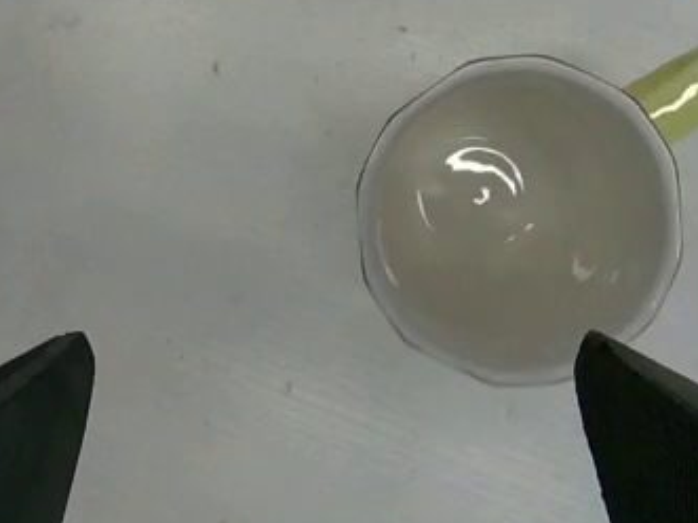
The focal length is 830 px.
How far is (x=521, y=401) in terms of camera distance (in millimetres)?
333

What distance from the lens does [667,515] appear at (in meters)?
0.111

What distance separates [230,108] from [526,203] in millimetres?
120

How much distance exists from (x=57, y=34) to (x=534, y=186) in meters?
0.196

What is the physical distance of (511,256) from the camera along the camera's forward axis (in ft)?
1.066

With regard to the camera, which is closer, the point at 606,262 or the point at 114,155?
the point at 606,262

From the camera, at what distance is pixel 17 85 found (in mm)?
324

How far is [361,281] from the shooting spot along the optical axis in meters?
0.329

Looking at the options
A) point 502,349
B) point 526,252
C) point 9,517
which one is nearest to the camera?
point 9,517

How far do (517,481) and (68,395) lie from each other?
0.244m

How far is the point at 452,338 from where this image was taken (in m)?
0.222

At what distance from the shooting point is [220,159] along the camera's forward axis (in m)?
0.325

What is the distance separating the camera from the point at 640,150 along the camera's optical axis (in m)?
0.211

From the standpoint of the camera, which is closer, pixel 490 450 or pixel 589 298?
pixel 589 298

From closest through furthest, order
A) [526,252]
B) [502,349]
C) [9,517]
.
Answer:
[9,517] → [502,349] → [526,252]

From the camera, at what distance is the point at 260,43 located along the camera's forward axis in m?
0.317

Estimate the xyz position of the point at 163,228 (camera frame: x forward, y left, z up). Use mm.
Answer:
(330, 74, 13)

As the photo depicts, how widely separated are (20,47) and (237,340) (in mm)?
145

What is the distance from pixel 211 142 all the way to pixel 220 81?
0.95 inches

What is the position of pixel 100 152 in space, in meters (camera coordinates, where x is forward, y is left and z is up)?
(0.326, 0.099, 0.043)

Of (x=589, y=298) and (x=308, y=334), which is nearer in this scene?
(x=589, y=298)

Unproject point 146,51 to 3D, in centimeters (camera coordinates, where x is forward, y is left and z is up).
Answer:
(32.0, 7.9, 8.2)

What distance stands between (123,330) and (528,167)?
0.173 metres
